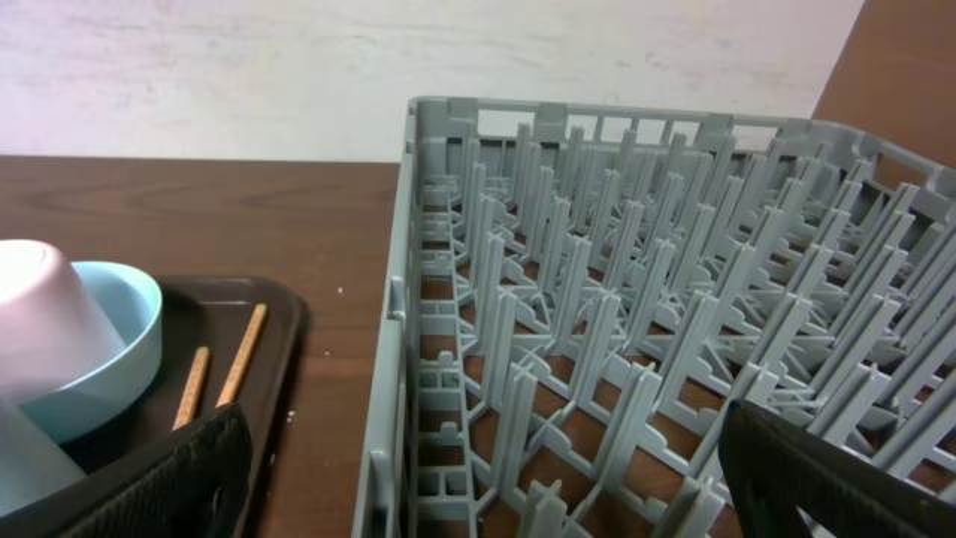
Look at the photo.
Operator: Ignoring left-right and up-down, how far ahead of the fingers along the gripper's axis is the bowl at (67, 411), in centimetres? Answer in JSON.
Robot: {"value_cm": 11.8}
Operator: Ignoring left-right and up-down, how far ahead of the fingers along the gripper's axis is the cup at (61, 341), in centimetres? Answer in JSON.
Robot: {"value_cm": 12.9}
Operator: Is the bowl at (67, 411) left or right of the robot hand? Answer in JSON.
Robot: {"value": "left"}
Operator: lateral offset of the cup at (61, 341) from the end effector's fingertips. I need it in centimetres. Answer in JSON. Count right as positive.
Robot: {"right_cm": -20.6}
